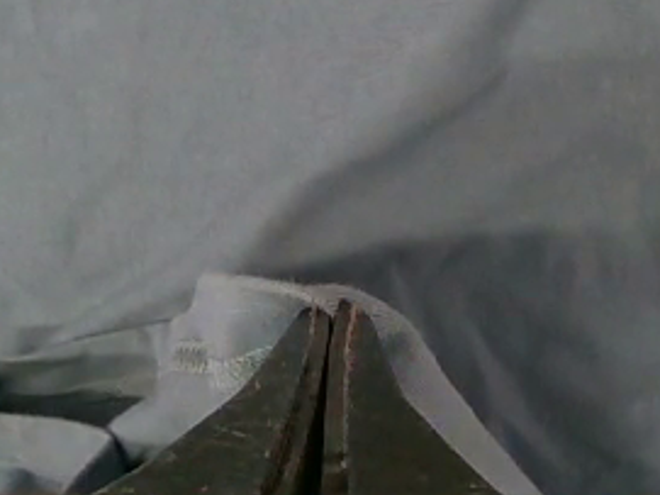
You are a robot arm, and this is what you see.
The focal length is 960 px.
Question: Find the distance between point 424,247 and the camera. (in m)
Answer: 0.230 m

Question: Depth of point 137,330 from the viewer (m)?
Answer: 0.256 m

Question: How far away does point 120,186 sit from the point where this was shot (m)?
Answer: 0.249 m

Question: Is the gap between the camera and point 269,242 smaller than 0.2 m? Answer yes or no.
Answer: no

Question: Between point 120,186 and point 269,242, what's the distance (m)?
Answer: 0.042 m

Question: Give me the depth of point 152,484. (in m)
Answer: 0.084 m

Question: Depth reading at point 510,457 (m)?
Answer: 0.237 m

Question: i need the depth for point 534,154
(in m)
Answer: 0.218 m

